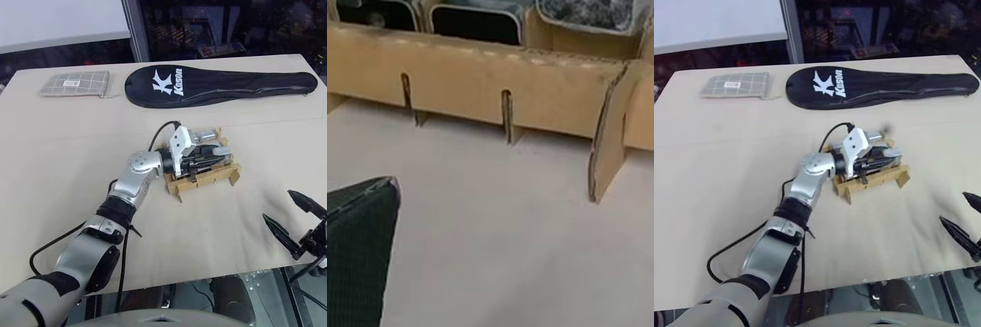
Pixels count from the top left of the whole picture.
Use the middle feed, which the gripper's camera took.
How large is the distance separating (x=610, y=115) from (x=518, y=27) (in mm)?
61

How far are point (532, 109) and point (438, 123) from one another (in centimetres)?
4.9

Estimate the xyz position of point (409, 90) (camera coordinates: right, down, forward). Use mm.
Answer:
(-33, -31, 265)

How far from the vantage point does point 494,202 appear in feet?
0.742

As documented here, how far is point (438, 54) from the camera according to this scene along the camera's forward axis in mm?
251

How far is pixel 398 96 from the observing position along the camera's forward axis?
0.881ft

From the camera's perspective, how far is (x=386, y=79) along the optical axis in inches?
10.53

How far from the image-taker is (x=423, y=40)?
0.255 meters

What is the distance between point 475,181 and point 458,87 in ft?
0.137

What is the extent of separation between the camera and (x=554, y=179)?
23.3 cm

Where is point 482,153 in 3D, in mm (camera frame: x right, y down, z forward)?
(-3, -4, 252)

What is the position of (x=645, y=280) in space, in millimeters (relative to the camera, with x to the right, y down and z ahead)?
(47, 36, 187)

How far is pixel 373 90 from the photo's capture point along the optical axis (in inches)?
10.76

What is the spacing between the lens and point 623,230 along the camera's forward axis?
0.677 ft

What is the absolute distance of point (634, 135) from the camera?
0.223 metres
